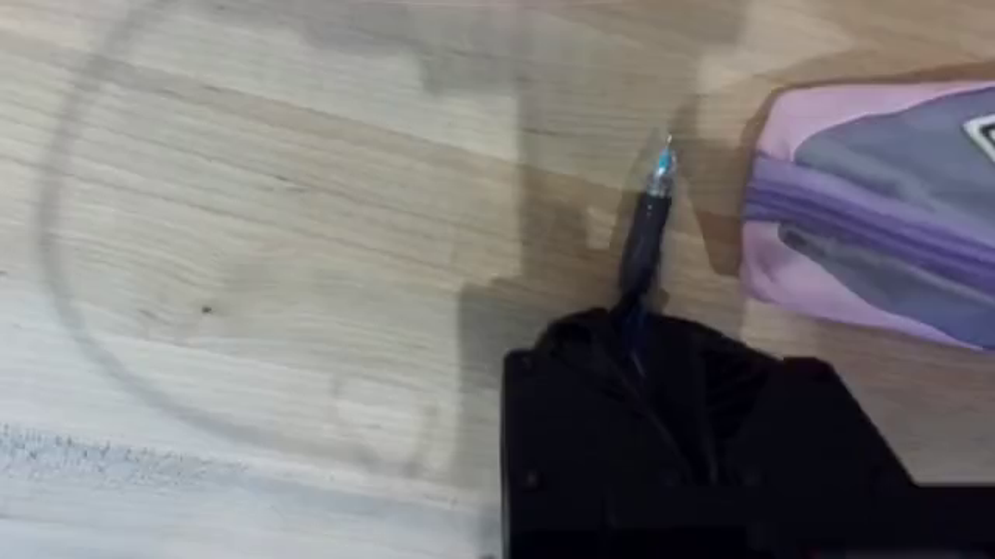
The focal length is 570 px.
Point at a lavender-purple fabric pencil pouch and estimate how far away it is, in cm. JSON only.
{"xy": [868, 210], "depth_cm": 14.3}
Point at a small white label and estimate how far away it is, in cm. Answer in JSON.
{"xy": [980, 126], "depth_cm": 14.8}
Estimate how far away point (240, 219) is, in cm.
18.9
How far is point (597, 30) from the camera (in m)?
0.176
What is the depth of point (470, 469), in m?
0.230
